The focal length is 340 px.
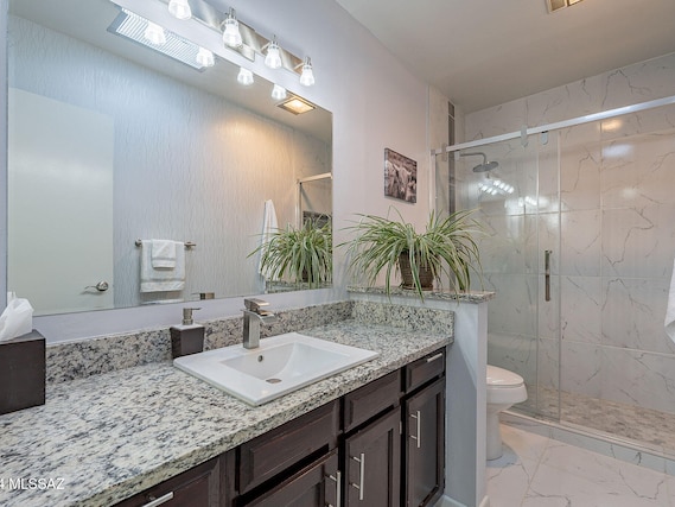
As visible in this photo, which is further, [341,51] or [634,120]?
[634,120]

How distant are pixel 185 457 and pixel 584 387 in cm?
317

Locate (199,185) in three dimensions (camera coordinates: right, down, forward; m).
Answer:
(-0.52, -0.26, 1.29)

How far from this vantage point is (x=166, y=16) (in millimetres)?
1199

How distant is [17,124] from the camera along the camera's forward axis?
2.97ft

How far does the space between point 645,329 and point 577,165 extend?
1345mm

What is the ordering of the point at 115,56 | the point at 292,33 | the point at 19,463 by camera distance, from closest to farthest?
the point at 19,463
the point at 115,56
the point at 292,33

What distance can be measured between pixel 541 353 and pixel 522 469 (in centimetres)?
109

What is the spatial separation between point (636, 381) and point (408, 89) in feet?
9.09

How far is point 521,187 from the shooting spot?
8.16ft

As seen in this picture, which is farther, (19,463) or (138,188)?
(138,188)

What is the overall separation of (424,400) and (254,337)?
28.1 inches

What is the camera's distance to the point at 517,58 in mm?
2421

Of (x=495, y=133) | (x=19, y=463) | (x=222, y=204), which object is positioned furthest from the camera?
(x=495, y=133)

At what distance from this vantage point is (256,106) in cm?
148

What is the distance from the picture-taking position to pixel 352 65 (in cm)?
201

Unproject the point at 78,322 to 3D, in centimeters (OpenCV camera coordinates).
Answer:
(-75, 20, 99)

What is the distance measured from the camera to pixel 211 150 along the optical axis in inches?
52.1

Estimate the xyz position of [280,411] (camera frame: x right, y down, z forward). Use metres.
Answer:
(-0.13, 0.36, 0.77)

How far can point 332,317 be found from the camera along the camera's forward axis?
176 cm

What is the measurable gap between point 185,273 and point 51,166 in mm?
494

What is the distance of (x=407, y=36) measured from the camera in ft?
7.12

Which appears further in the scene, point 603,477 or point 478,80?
point 478,80
